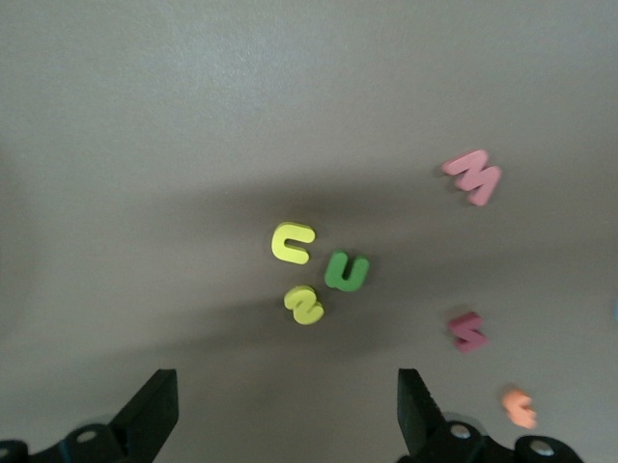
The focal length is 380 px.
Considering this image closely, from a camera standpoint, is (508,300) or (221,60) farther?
(508,300)

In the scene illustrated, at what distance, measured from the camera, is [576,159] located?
0.237m

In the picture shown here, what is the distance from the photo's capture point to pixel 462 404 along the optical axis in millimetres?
282

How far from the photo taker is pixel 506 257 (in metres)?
0.252

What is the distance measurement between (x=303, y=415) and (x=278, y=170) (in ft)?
0.580

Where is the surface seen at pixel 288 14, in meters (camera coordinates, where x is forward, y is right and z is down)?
(0.199, -0.013, -0.118)

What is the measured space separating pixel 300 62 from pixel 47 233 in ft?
0.581

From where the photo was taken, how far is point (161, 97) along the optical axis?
204 millimetres

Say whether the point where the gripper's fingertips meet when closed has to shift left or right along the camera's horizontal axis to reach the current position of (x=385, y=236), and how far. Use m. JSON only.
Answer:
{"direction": "right", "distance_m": 0.057}

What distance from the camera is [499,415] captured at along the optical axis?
0.289 meters

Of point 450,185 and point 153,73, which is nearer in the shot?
point 153,73

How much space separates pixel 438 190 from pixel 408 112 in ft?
0.170

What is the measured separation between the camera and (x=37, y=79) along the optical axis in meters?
0.196

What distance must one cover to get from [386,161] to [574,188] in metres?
0.128

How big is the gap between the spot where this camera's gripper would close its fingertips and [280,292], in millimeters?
83

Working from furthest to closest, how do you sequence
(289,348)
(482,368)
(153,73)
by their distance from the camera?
(482,368) → (289,348) → (153,73)

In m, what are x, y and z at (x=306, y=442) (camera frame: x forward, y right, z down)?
(0.278, -0.004, 0.154)

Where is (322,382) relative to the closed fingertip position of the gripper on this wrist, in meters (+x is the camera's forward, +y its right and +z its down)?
(0.100, 0.017, 0.042)

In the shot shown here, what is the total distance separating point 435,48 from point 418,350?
196mm

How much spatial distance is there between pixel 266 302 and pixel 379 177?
0.106 meters

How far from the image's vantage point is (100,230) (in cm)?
22.0

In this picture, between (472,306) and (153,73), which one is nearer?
(153,73)

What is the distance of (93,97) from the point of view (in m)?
0.201

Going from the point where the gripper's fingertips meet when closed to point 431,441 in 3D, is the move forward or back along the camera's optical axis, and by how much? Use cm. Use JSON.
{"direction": "back", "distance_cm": 6.3}

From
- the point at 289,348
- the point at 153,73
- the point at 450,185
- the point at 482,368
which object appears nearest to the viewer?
the point at 153,73

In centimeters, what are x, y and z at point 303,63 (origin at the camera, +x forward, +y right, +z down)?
(20.6, -0.5, -9.6)

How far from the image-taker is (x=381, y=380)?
269 millimetres
